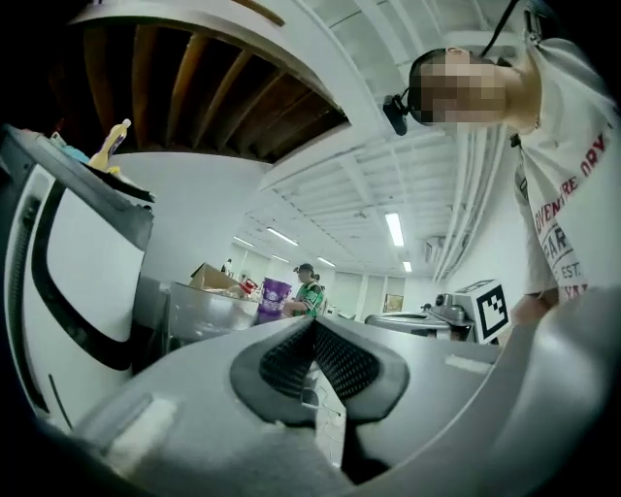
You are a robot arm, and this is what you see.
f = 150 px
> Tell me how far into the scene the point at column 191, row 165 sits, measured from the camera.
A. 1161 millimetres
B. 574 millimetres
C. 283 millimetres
A
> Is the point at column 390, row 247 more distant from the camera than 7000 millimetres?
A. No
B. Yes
A
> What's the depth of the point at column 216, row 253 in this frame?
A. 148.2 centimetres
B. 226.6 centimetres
A
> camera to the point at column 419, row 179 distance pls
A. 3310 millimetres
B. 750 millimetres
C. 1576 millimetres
C
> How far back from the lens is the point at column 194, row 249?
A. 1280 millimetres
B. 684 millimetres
A
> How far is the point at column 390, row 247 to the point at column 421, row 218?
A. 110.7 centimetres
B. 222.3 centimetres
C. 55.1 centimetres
A
